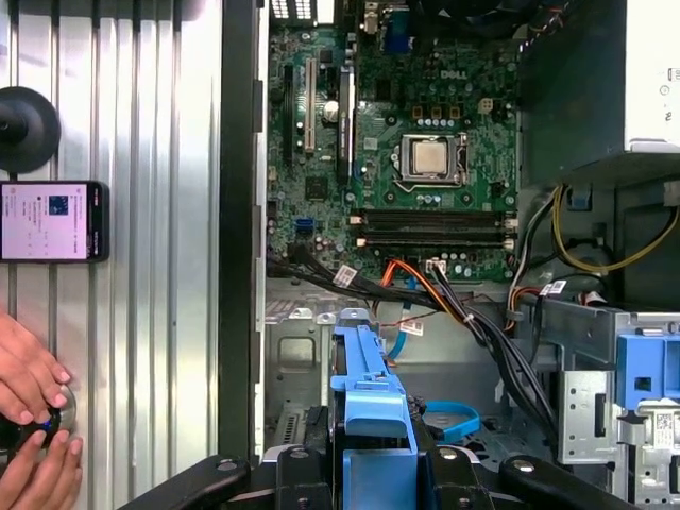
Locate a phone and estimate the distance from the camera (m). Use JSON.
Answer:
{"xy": [53, 220], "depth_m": 0.403}

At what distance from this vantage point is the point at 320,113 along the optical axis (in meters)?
0.400

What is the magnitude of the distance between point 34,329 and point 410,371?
0.380 m

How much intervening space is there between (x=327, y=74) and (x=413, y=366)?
298 millimetres

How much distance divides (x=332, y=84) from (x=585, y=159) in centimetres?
22.9

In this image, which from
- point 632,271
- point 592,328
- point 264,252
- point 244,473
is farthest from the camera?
point 632,271

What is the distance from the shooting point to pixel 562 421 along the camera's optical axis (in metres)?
0.269

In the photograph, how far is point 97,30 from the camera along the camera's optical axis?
416 mm

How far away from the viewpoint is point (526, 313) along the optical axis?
15.63 inches

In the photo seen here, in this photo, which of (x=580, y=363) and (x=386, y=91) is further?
(x=386, y=91)

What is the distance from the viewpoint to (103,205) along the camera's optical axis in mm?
404

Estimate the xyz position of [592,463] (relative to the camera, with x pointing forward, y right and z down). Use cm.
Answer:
(27.0, 16.5, 13.2)

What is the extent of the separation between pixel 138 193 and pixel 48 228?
0.090 m

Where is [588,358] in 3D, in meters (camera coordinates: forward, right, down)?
(0.294, 0.175, 0.069)

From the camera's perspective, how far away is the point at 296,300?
416 millimetres

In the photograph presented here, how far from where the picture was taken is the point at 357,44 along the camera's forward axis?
1.127ft

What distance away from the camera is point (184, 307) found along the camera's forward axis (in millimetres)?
421

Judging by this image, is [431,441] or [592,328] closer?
[431,441]
